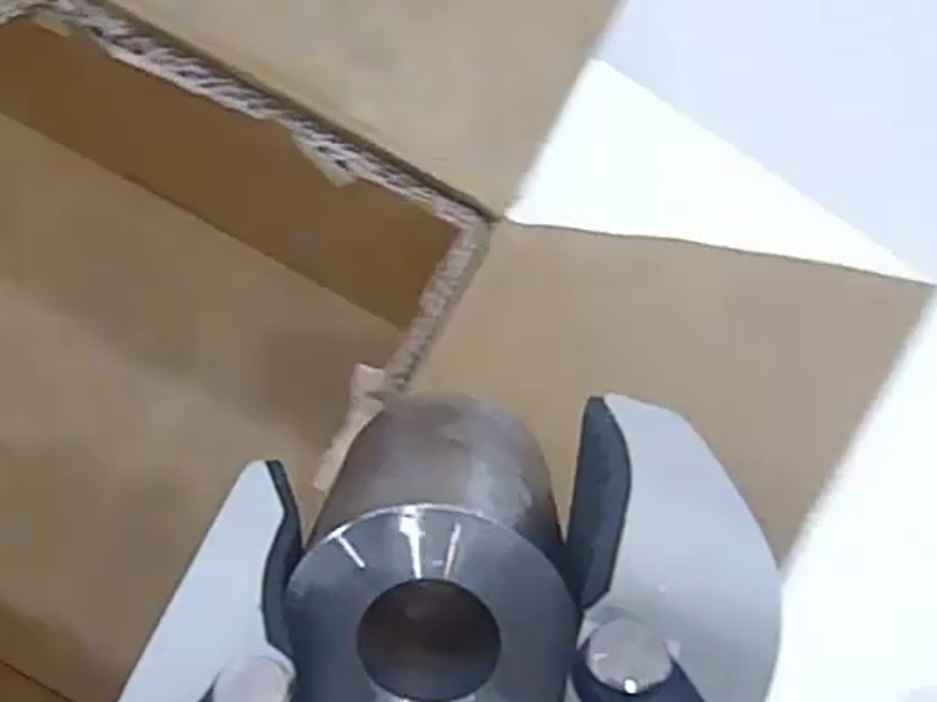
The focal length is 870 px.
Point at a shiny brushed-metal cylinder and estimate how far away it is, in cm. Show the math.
Position in the image: (429, 586)
Edge pixels: (291, 580), (568, 580)
Size in the image = 568 - 291 = 277 px
Actual size ≈ 3.2 cm
Distance from the camera = focal length * actual size / size in the image = 870 * 3.2 / 277 = 10.1 cm
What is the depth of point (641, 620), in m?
0.089
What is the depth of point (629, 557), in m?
0.094
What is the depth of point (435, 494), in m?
0.104
